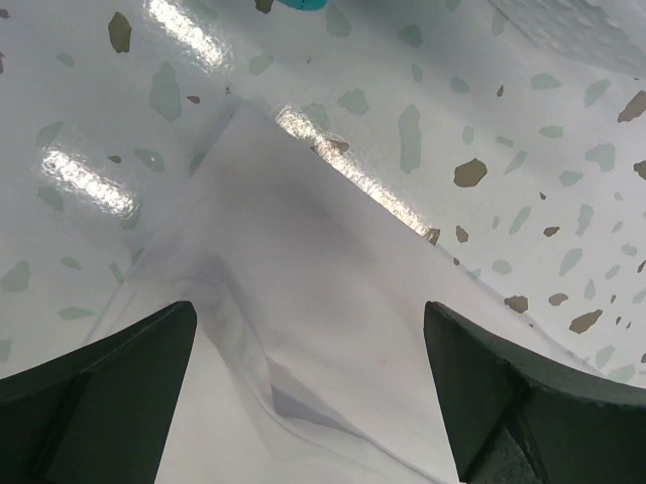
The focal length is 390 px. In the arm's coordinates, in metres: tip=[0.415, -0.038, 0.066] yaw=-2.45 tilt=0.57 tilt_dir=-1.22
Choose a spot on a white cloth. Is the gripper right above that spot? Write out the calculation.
White cloth: pixel (308, 284)
Spot straight below the gripper: (290, 262)
Gap right in the image ≈ 0.010 m
Gap up in the image ≈ -0.013 m
Image right, in the arm's axes = (cos(yaw), sin(yaw)) = (cos(-2.45), sin(-2.45)) = (-0.770, -0.638)
Image up, in the arm's axes = (-sin(yaw), cos(yaw)) = (0.638, -0.770)
Move = gap right × image right + gap up × image up = 0.010 × (-0.770, -0.638) + (-0.013) × (0.638, -0.770) = (-0.016, 0.004) m
Target = tip + move = (0.415, -0.038) + (-0.016, 0.004) = (0.399, -0.034) m
Length of the move = √((-0.016)² + 0.004²) = 0.016 m
Lined up (within 0.02 m)? 0.016 < 0.02, so yes
